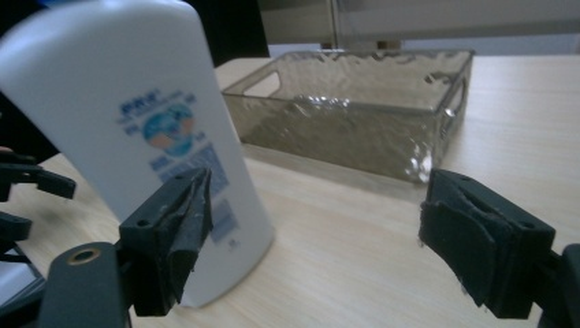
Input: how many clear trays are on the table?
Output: just one
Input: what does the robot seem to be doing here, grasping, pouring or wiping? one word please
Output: grasping
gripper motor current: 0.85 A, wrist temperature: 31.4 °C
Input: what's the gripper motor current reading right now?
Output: the gripper motor current is 0.85 A.
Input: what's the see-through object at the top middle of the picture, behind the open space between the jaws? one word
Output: tray
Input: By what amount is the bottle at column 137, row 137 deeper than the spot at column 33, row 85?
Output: The extra depth of the bottle at column 137, row 137 over the spot at column 33, row 85 is 0.029m.
